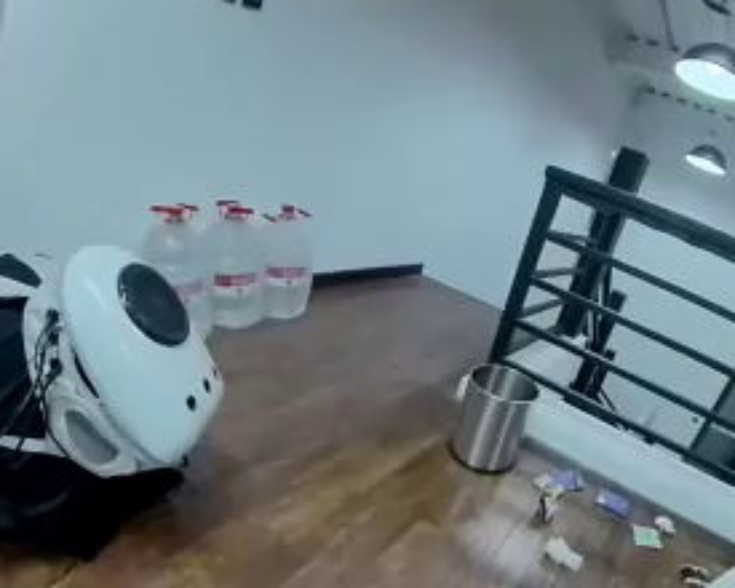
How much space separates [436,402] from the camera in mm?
1597

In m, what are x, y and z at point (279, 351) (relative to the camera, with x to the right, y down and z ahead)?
(-0.382, 0.235, 1.844)

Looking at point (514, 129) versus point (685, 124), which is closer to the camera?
point (514, 129)

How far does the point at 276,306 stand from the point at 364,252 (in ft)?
2.864

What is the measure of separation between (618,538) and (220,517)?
115.5 centimetres

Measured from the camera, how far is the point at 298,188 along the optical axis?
7.521ft

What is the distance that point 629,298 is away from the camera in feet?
18.027

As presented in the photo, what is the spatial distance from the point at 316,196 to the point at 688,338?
575.2 cm

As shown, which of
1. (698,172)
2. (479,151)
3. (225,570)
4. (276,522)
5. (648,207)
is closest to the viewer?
(225,570)

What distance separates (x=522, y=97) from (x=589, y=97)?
4.931 feet

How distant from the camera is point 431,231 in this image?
127.35 inches

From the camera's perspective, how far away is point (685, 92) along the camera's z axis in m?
4.406

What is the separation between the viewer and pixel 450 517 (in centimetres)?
101.1

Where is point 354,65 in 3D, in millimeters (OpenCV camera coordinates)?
(-137, -1193, 2196)

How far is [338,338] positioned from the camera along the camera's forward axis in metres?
2.043

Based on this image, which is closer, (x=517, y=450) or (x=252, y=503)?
(x=252, y=503)

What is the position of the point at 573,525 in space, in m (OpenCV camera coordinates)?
(0.582, 0.698, 0.972)

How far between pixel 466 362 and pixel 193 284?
1.275 m

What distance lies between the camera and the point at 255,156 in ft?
6.743

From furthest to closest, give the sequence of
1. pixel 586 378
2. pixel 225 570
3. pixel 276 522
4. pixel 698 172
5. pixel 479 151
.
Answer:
pixel 698 172 → pixel 586 378 → pixel 479 151 → pixel 276 522 → pixel 225 570

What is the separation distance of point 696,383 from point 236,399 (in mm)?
6518

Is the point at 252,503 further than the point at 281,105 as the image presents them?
No

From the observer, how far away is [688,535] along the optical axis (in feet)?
2.917
